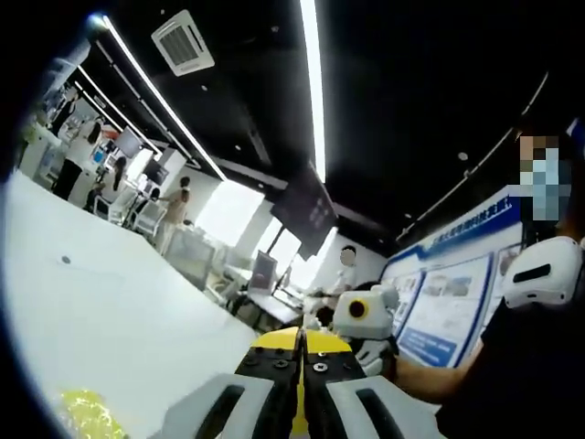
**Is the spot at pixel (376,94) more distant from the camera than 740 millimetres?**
yes

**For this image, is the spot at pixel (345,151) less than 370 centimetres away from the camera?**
yes

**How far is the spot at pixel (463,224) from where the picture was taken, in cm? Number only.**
167.6

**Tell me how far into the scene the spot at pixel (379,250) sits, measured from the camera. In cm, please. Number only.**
451.0

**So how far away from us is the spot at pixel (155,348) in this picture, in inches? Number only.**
11.4

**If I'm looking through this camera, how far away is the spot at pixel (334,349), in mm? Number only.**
79

